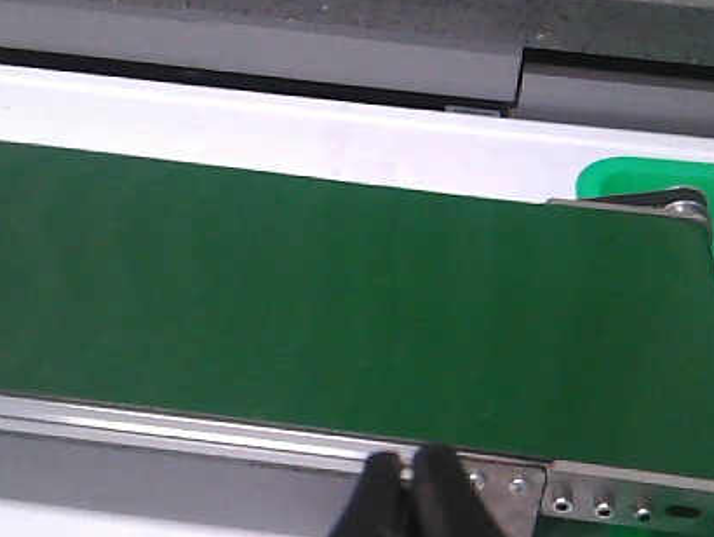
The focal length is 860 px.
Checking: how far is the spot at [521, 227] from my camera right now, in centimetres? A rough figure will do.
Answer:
about 39 cm
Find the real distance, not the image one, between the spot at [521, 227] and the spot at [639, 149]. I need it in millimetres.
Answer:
about 213 mm
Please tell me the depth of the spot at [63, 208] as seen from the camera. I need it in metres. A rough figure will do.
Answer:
about 0.40 m
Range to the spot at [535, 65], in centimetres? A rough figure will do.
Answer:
about 57 cm
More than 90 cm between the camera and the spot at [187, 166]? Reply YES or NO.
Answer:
NO
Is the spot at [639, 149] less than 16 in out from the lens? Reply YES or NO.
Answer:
NO
